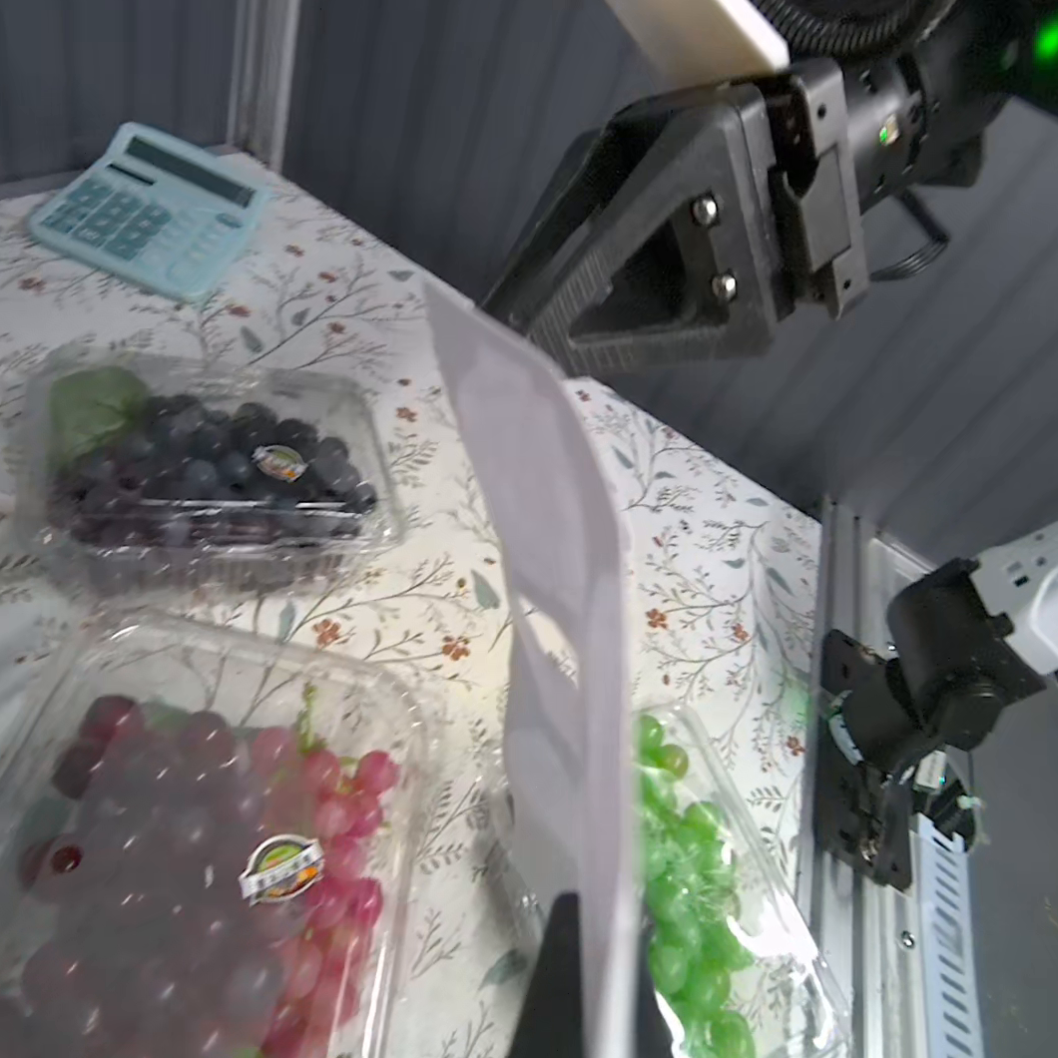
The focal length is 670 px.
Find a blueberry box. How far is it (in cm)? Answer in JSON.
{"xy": [218, 473], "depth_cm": 35.1}
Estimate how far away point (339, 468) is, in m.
0.37
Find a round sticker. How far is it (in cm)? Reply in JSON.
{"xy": [281, 865], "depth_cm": 22.1}
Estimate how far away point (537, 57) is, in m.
0.62
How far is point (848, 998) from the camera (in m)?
0.38
